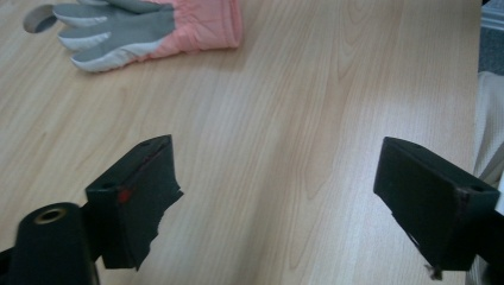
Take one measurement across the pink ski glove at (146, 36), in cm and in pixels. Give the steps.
Real size ≈ 20.6 cm
Opposite edges: (58, 36), (240, 36)
Size in pixels = 240 - 58 = 182 px
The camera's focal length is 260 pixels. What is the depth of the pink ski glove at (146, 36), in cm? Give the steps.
Depth = focal length * real size / size in pixels = 260 * 20.6 / 182 = 29.4 cm
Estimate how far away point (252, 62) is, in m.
0.28
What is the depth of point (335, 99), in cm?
25.8
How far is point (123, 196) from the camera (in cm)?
6.7
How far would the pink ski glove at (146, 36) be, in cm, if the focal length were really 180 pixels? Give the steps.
Depth = focal length * real size / size in pixels = 180 * 20.6 / 182 = 20.4 cm
